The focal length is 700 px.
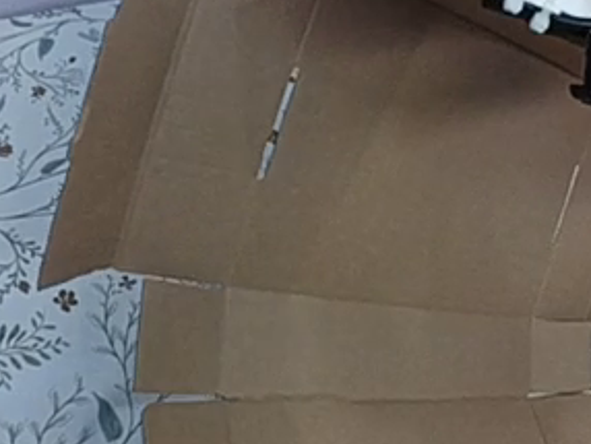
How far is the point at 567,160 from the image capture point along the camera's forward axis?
1.476ft

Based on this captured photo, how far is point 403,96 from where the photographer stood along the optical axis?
1.286 feet

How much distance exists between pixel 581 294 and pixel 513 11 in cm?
33.3

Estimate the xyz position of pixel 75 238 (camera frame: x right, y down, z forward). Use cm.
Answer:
(-10.3, 0.8, 31.9)

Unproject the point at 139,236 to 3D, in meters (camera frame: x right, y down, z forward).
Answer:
(-0.080, 0.008, 0.355)

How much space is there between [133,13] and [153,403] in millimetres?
243

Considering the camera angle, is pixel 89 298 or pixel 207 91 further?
pixel 89 298

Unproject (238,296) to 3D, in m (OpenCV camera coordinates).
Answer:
(-0.033, 0.044, 0.410)

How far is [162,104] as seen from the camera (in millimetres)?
333

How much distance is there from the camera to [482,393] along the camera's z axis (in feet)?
1.573

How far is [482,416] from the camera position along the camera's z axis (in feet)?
1.538

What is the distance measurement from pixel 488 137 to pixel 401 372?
0.165 m

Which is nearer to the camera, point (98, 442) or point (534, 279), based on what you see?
point (98, 442)

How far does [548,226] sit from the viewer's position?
46.7 cm

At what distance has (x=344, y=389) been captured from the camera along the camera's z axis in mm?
447

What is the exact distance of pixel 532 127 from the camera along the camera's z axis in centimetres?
43.0

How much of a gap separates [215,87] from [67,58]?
329 mm

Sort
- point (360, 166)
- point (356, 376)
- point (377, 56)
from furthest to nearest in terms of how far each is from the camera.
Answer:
point (356, 376), point (360, 166), point (377, 56)

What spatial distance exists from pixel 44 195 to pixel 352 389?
0.270 m

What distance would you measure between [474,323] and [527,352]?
5.5 cm

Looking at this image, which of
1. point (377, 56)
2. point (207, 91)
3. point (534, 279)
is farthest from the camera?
point (534, 279)

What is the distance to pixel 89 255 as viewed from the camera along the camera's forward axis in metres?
0.332

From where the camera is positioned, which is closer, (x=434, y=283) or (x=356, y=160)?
(x=356, y=160)
